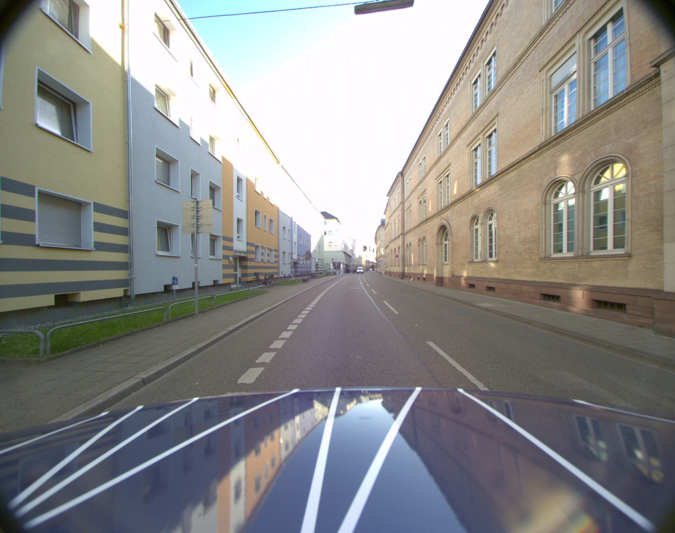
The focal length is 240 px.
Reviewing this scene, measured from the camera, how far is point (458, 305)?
10879mm

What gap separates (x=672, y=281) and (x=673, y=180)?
2.09 meters

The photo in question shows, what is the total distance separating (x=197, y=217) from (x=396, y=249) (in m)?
31.3

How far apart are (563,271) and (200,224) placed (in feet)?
38.4

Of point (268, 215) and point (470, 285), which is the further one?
point (268, 215)

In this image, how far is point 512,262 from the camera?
1035cm

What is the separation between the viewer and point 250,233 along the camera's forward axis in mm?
17419

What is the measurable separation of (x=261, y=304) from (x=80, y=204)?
6270mm

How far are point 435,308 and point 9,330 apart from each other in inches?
474

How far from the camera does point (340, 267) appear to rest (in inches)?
2687

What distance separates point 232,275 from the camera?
14.7 metres

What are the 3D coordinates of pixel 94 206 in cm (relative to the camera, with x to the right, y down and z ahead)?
(-696, -179, 676)

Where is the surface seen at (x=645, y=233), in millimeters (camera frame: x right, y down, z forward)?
(7330, -858, 5672)

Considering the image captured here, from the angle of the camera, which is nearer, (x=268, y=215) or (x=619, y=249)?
(x=619, y=249)

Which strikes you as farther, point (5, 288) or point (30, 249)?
point (30, 249)

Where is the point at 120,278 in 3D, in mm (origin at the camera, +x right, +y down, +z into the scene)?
(-6975, 286, 7574)

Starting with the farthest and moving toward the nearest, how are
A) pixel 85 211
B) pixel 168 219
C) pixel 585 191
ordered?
pixel 168 219
pixel 585 191
pixel 85 211

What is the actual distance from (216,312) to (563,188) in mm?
12813

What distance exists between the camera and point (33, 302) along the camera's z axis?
17.7ft

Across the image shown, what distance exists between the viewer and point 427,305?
10570 millimetres

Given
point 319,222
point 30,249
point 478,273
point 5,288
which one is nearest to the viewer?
point 5,288

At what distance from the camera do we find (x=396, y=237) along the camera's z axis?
34335 millimetres

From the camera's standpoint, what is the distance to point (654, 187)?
18.0 feet
